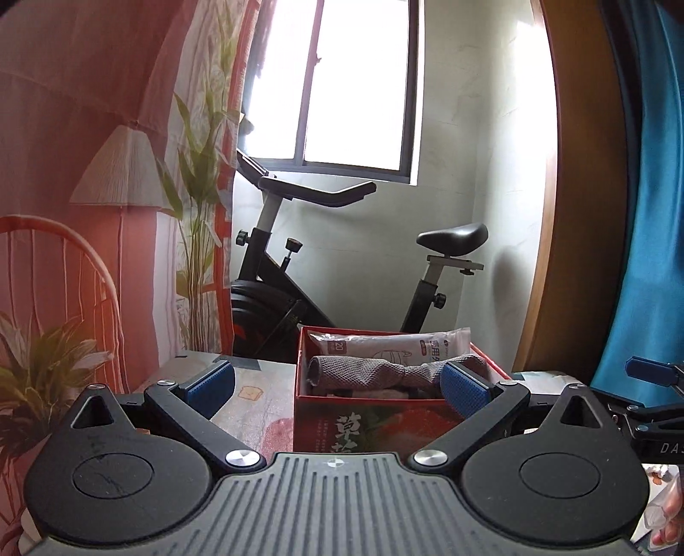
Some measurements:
Q: distance between the surface at (164, 264) and the surface at (299, 39)?
1404mm.

distance camera the surface at (293, 303)
1042mm.

From this vantage point, how far off is the surface at (204, 433)?
66mm.

Based on this photo, what's the distance between the surface at (306, 421) and the surface at (293, 303)?
725mm.

When you look at this picture and think about how far things are from the camera, which would you say is nearer, the surface at (164, 264) or the surface at (306, 421)?
The surface at (306, 421).

Along the viewing direction, how far away is the surface at (193, 164)?
602mm.

